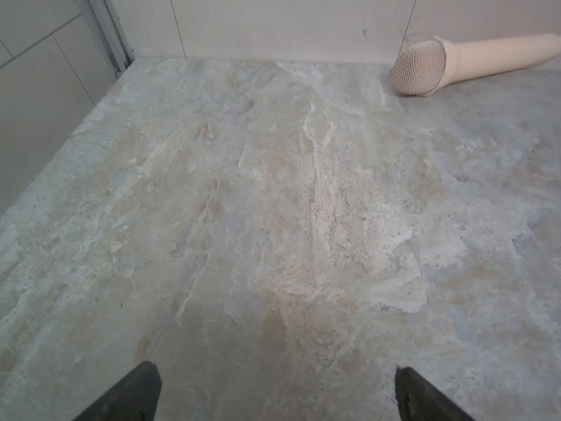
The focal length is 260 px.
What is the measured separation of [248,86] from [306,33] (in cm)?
12.4

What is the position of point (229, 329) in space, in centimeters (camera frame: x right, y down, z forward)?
(-3.1, 6.8, 15.0)

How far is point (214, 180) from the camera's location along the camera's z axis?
0.225 meters

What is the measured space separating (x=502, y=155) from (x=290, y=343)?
25.2cm

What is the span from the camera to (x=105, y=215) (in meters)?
0.204

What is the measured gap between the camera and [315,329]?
15.0cm

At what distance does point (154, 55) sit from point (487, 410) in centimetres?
51.6

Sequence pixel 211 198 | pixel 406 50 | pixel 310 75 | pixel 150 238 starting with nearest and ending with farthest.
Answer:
pixel 150 238
pixel 211 198
pixel 406 50
pixel 310 75

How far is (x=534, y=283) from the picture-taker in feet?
0.545

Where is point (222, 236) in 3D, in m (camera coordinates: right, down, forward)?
(-0.044, 0.019, 0.190)

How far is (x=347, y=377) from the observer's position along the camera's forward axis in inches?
5.28

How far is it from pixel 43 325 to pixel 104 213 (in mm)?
83

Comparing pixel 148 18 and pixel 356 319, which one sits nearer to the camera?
pixel 356 319

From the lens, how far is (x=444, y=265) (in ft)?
0.570

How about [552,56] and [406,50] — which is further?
[552,56]

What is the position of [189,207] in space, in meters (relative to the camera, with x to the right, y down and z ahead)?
(-0.074, -0.001, 0.207)

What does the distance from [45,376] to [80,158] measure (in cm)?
18.3

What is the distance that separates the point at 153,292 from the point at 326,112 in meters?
0.233

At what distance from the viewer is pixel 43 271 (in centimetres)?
17.5

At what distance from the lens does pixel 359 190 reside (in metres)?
0.216

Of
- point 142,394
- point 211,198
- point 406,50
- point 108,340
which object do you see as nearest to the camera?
point 142,394

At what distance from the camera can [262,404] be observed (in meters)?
0.127
